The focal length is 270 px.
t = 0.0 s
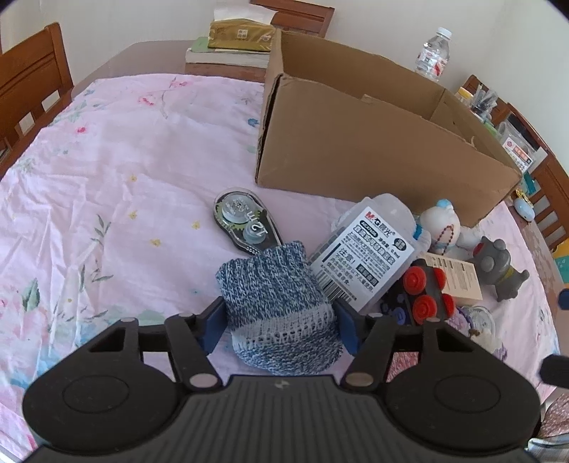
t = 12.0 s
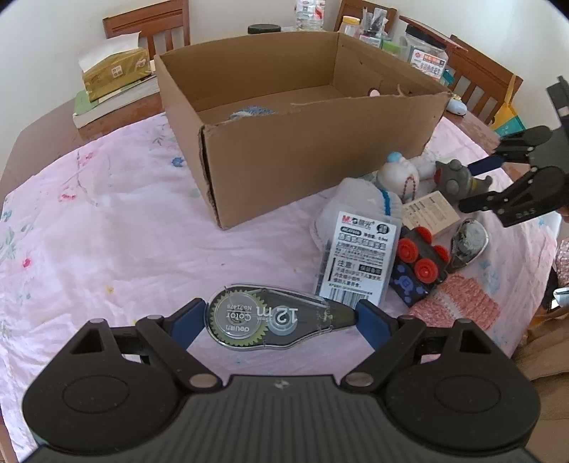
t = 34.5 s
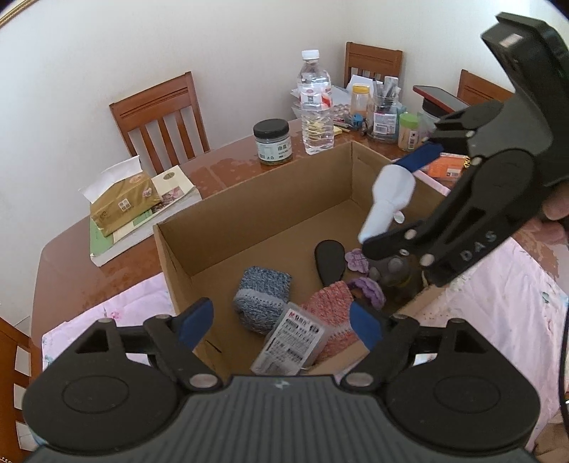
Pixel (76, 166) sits 91.6 cm from the camera.
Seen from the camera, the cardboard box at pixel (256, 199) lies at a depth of 32.7 cm.
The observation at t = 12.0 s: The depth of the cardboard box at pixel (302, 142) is 18.7 cm.
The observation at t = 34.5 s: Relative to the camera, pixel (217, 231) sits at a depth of 32.5 cm.
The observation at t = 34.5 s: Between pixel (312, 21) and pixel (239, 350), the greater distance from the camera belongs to pixel (312, 21).
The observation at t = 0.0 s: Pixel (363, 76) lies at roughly 32.5 cm from the camera.
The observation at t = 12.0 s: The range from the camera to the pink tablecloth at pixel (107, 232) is 21.7 cm.
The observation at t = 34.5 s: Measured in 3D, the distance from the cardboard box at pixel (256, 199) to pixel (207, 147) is 96.5 cm.
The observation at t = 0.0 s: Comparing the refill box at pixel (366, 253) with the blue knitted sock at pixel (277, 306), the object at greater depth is the refill box.
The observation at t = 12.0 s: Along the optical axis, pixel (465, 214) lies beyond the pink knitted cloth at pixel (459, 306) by 9.8 cm.
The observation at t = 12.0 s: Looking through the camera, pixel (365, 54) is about 30.7 cm away.
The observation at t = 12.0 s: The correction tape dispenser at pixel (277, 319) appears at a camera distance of 13.5 cm.
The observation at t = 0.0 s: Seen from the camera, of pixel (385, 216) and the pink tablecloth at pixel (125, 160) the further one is the pink tablecloth at pixel (125, 160).
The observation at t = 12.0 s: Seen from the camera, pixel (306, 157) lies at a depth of 20.4 cm.
